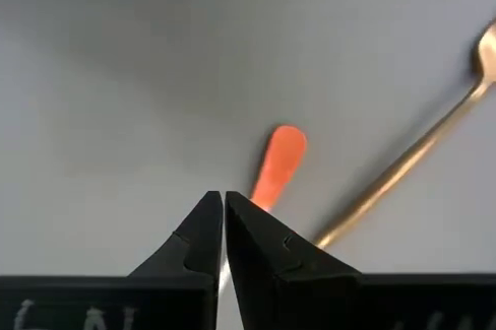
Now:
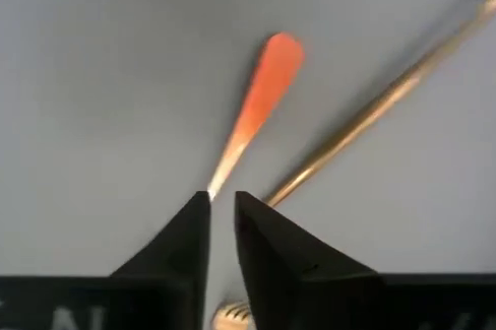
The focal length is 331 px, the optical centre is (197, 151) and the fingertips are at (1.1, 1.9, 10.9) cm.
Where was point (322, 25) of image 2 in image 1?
[323, 117]
